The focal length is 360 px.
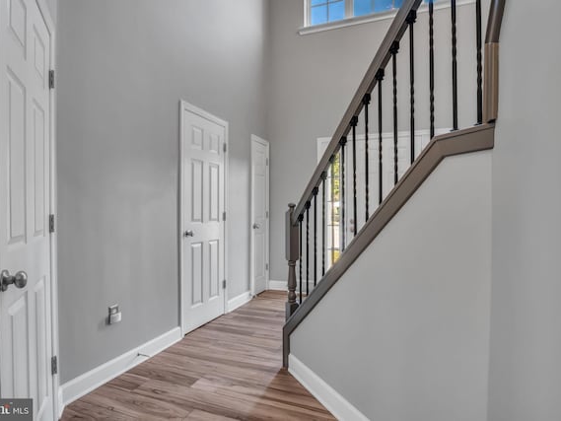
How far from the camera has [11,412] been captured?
1191 mm

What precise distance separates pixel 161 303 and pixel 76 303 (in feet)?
2.68

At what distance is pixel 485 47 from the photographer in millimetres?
1044

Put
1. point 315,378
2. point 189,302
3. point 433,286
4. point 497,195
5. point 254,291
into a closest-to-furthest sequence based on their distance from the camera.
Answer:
point 497,195 → point 433,286 → point 315,378 → point 189,302 → point 254,291

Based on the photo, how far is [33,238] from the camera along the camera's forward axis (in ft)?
5.13

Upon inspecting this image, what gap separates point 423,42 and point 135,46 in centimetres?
347

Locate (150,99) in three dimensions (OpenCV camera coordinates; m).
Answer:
(-1.00, -0.86, 2.78)

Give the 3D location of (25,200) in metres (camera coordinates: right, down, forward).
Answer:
(-1.02, -0.04, 1.44)

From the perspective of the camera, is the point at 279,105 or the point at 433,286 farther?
the point at 279,105

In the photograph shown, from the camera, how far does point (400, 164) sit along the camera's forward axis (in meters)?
4.44

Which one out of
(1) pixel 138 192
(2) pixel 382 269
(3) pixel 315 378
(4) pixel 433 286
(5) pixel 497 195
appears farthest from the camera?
(1) pixel 138 192

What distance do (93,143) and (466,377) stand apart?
2296 millimetres

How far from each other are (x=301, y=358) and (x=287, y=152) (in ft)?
10.4

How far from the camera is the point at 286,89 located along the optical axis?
502 cm

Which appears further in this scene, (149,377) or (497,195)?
(149,377)

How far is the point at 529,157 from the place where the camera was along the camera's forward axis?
2.88 ft

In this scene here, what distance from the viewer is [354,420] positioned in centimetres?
180

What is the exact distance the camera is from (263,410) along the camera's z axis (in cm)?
202

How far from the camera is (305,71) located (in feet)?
16.2

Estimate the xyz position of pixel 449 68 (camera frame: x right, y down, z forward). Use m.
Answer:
(1.96, -1.65, 4.20)

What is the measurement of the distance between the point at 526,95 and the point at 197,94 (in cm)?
296

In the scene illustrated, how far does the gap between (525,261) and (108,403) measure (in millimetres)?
2227

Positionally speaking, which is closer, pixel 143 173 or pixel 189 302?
pixel 143 173
